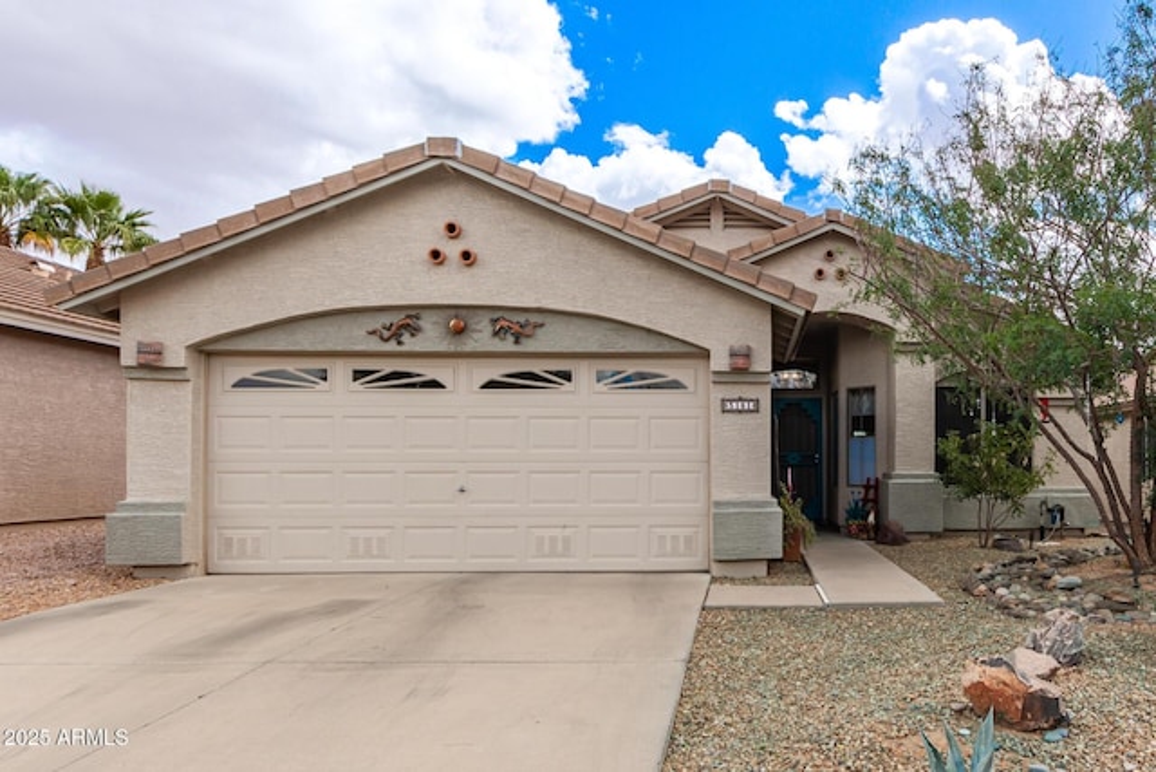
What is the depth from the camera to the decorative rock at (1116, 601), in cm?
621.1
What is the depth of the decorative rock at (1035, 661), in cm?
418.4
